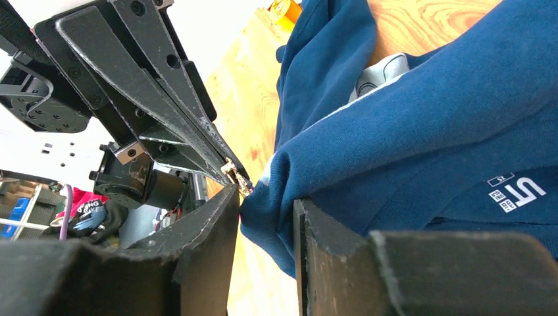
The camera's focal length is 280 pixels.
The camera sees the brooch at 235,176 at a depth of 0.155 m.
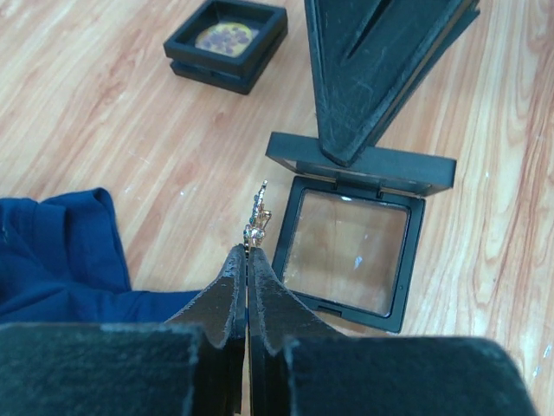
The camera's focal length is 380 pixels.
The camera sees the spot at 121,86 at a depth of 0.296 m.
